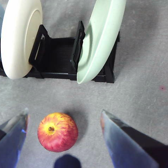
Relative to where the hand is now, is the green plate at (100,39) left or right?
1) left
2) right
2
Is the green plate at (100,39) beyond where the jaws end up after a 130 millimetres advance along their pointing direction?
1) Yes
2) No
2
